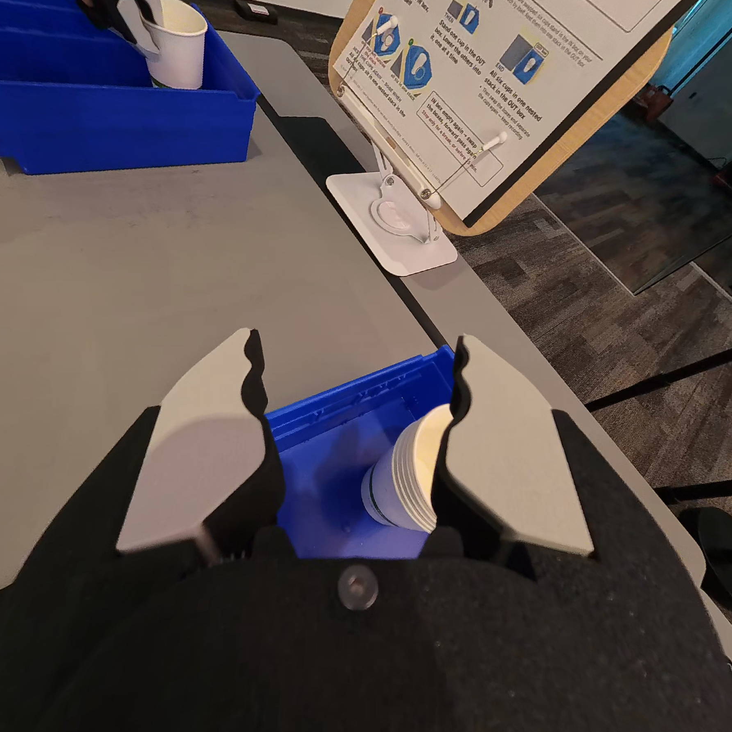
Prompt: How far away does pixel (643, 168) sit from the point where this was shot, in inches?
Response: Roughly 150.3 inches from the viewpoint.

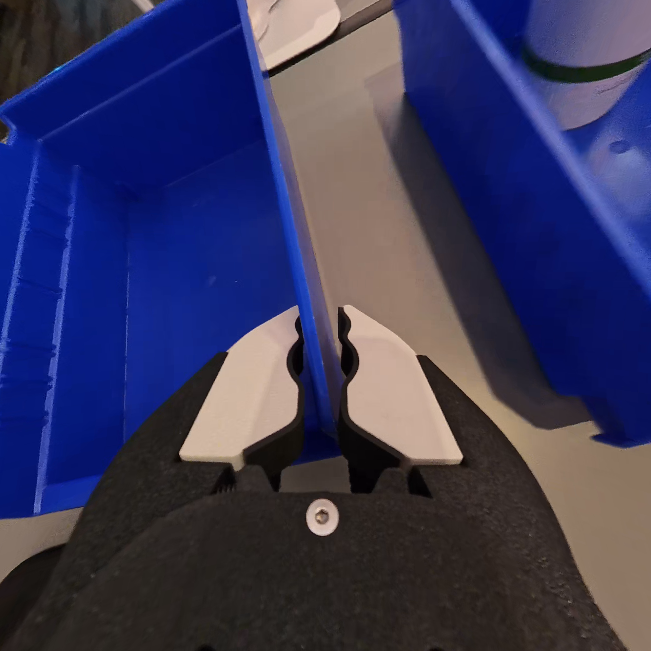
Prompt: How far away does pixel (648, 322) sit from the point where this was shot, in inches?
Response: Roughly 3.3 inches from the viewpoint.

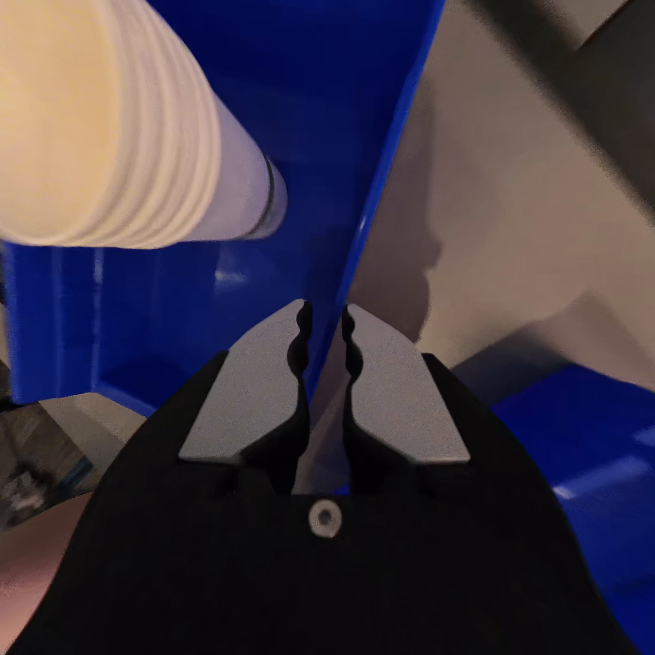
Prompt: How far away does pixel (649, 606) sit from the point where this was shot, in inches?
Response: Roughly 8.2 inches from the viewpoint.

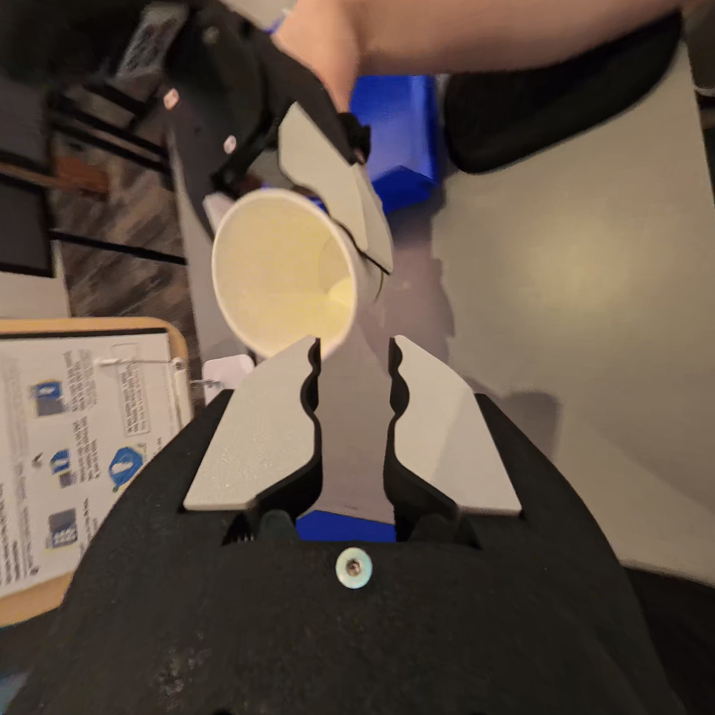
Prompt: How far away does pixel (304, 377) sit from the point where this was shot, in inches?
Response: Roughly 3.9 inches from the viewpoint.

